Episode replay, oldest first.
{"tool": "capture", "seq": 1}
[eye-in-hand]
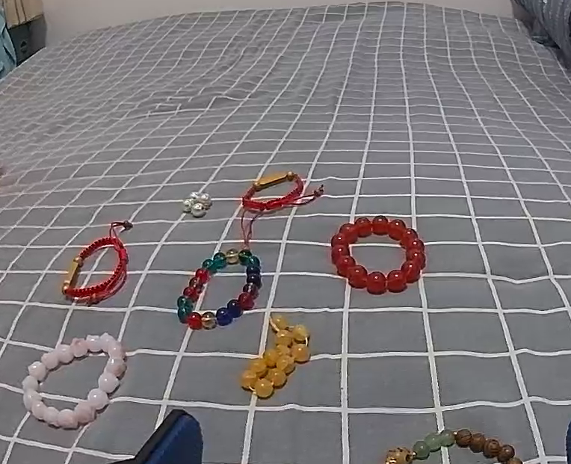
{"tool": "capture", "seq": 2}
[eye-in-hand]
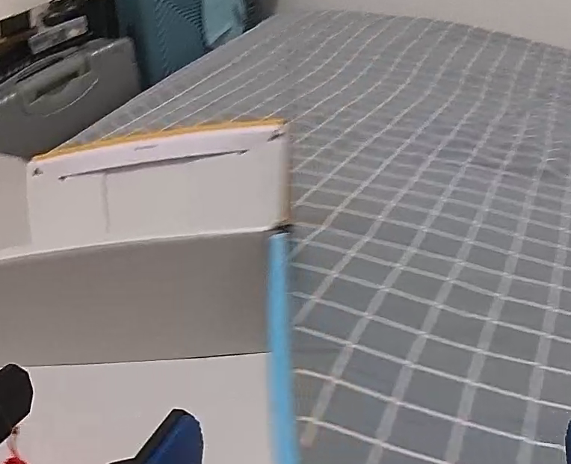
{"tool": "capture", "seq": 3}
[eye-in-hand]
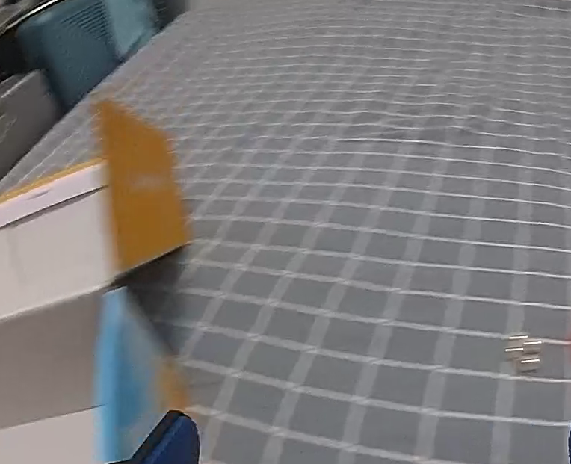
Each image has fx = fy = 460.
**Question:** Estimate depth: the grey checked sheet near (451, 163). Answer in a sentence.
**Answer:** The depth is 51.7cm.

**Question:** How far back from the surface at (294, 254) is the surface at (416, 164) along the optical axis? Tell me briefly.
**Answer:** Close to 8.6cm.

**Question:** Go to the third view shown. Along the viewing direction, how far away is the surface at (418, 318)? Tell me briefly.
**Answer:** Close to 35.0cm.

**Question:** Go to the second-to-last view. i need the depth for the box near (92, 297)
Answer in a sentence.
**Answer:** It's 32.2cm away.

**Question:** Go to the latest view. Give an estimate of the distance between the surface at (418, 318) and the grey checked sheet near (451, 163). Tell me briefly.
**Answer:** Looks like 24.3cm.

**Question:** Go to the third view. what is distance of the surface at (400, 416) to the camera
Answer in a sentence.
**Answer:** It's roughly 28.7cm from the lens.

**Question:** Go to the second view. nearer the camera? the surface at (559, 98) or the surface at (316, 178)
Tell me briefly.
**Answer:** The surface at (316, 178), by the look of it.

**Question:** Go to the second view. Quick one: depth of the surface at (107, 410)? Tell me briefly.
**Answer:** Roughly 33.0cm.

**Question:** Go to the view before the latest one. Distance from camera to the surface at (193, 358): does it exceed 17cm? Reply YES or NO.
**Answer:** YES

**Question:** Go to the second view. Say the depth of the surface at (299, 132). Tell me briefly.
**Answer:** Depth: 72.4cm.

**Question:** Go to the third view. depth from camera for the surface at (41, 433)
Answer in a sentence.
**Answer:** The camera is 33.6cm from the surface at (41, 433).

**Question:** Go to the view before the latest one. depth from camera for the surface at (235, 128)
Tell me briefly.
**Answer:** 52.1cm or so.

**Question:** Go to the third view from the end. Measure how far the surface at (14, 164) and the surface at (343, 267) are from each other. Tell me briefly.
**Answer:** Somewhere around 56.0cm.

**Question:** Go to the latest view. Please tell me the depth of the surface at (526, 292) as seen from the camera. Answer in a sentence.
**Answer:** The camera is 34.4cm from the surface at (526, 292).

